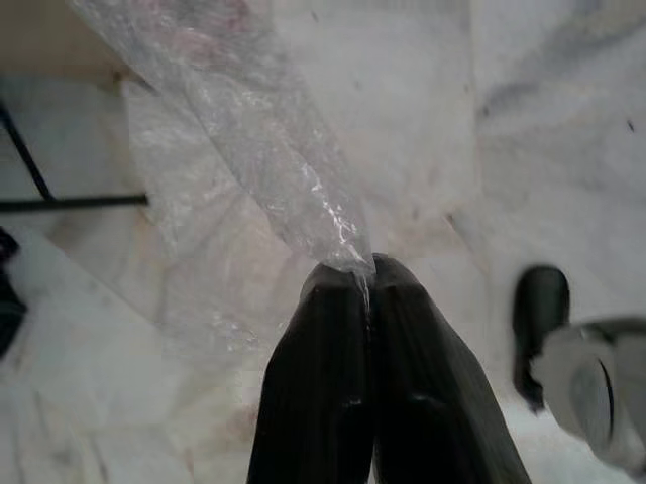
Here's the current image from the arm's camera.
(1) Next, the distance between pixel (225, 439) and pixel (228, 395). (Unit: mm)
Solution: approximately 84 mm
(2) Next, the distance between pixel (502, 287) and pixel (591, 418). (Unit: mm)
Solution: approximately 339 mm
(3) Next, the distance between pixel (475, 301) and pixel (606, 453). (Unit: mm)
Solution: approximately 350 mm
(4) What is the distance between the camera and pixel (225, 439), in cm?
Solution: approximately 74.4 cm
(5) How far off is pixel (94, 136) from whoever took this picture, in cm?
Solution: approximately 86.8 cm
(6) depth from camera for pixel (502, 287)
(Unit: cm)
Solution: approximately 59.9 cm
